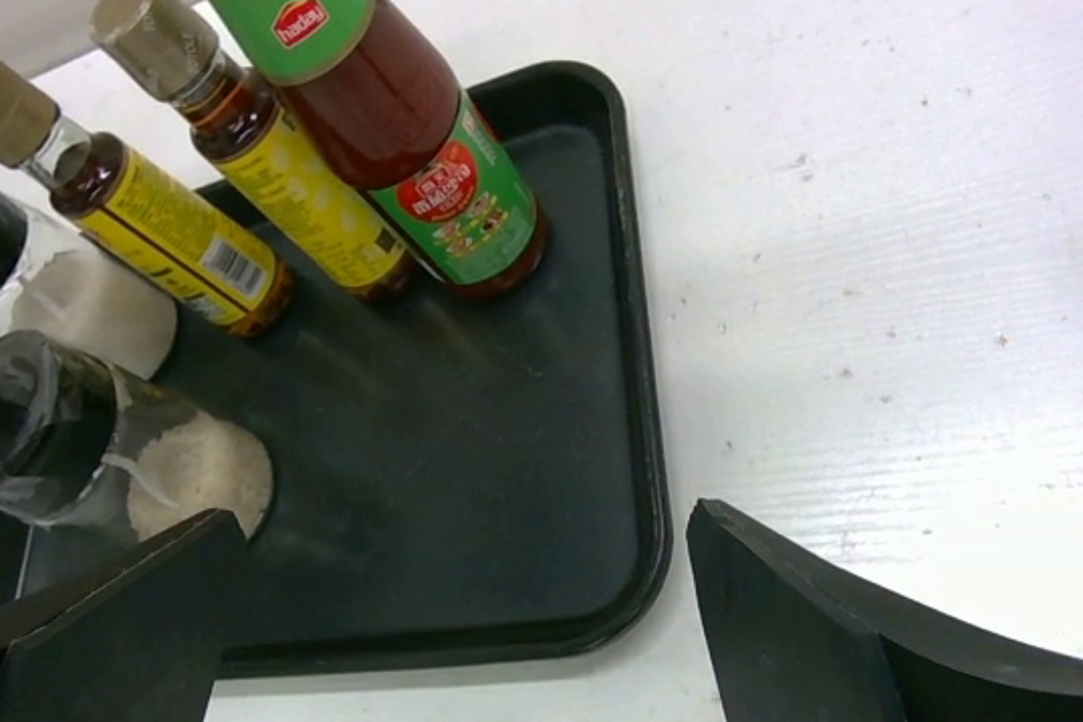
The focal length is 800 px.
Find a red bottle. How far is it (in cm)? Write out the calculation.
Position in the image: (386, 109)
Edge pixels: (309, 134), (428, 44)
Size in the image = √((428 − 309)² + (134 − 44)²) = 149 px
Actual size ≈ 4.6 cm
Distance from the camera = focal length × actual size / size in the image = 800 × 4.6 / 149 = 24.7 cm
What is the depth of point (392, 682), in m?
0.288
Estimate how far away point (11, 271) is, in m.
0.328
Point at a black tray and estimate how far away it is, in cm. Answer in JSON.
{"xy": [474, 505], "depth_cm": 29.8}
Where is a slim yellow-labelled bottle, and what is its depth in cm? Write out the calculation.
Position in the image: (206, 261)
Edge pixels: (88, 233), (142, 158)
Size in the image = √((142 − 88)² + (233 − 158)²) = 92 px
Actual size ≈ 3.6 cm
Distance from the camera = focal length × actual size / size in the image = 800 × 3.6 / 92 = 31.3 cm
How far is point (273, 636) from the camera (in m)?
0.315
